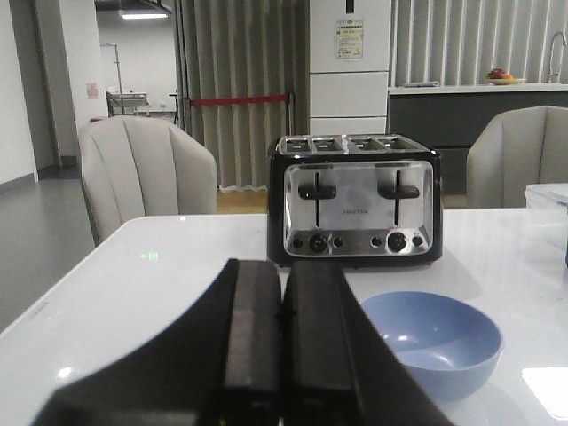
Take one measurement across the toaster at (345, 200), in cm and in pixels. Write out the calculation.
Actual size ≈ 25.1 cm
Opposite edges: (268, 200), (440, 200)
Size in pixels = 440 - 268 = 172 px
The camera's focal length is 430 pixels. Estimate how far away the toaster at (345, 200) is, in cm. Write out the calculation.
Distance = focal length · actual size / size in pixels = 430 · 25.1 / 172 = 62.8 cm
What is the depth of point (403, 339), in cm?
46.3
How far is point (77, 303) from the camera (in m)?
0.579
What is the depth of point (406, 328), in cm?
46.7
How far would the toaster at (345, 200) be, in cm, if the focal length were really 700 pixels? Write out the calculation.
Distance = focal length · actual size / size in pixels = 700 · 25.1 / 172 = 102.2 cm
